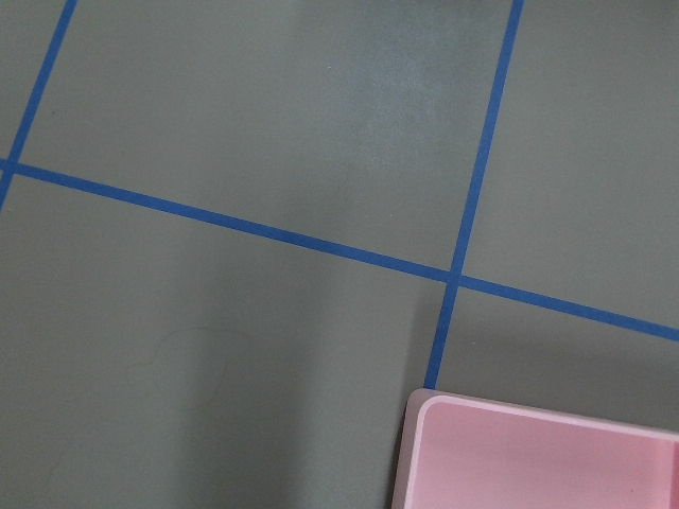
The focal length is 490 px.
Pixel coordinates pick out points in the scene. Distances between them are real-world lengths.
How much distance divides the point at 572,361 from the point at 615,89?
25.1 cm

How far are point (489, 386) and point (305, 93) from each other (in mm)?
304

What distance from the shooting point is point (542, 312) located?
42.3 cm

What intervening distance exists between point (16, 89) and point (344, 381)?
0.394m

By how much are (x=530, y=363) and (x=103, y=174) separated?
406 millimetres

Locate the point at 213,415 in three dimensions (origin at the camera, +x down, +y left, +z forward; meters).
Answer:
(0.135, 0.105, 0.407)

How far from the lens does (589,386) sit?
0.415 m

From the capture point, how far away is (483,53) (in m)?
0.453

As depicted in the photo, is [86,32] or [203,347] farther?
[86,32]

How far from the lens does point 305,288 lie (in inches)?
16.63

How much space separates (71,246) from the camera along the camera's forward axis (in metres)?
0.424

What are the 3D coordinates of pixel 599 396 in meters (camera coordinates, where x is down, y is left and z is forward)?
(0.121, -0.219, 0.414)

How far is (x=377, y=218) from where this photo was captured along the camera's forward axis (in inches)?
16.98

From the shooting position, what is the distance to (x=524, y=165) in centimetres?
44.0

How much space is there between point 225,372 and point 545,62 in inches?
15.77

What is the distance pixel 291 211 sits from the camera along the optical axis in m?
0.431

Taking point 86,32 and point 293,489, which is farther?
point 86,32

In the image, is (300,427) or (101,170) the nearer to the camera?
(300,427)

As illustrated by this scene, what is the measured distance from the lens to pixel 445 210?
0.433 meters

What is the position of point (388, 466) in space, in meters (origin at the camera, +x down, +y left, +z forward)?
(0.176, -0.040, 0.404)

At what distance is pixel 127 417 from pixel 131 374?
3.4cm
